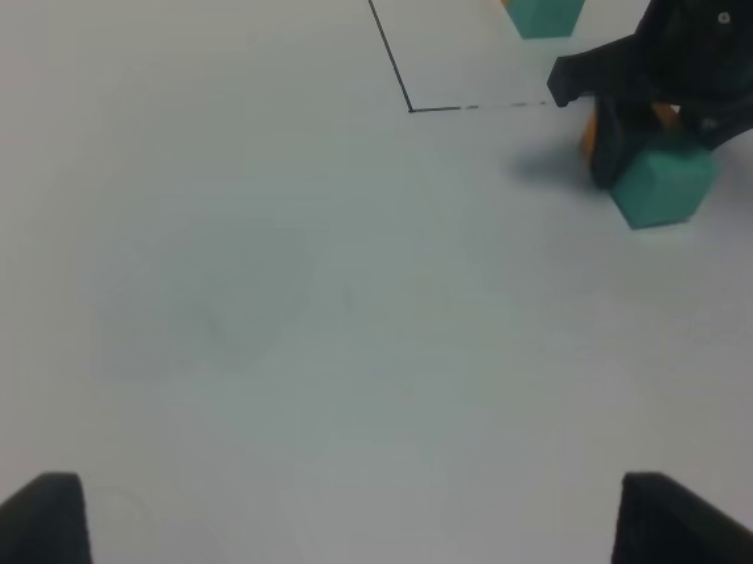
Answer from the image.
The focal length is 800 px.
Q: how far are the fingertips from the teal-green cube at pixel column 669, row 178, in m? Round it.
The gap is 0.39 m.
